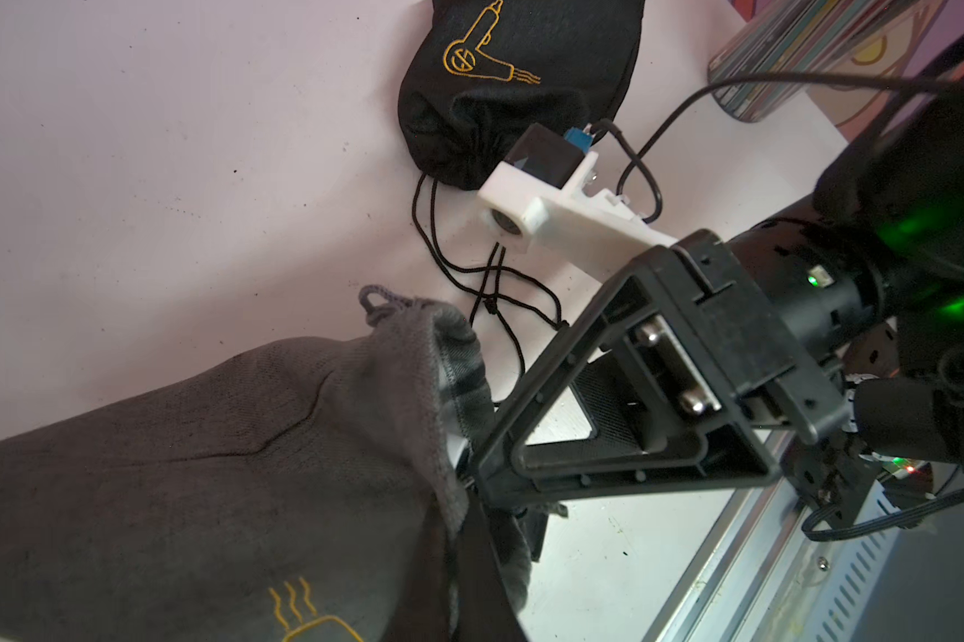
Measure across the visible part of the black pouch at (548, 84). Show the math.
Actual span ≈ 17.5 cm
Endpoints: (402, 84), (628, 84)
Span in the image = 628 - 402 = 226 px
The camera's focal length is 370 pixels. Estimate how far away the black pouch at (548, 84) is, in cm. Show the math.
Distance from the camera = focal length × actual span / span in the image = 370 × 17.5 / 226 = 28.7 cm
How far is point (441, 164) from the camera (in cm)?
28.8
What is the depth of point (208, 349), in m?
0.24
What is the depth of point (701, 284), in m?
0.11
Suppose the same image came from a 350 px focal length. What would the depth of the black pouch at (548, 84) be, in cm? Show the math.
Distance from the camera = focal length × actual span / span in the image = 350 × 17.5 / 226 = 27.1 cm
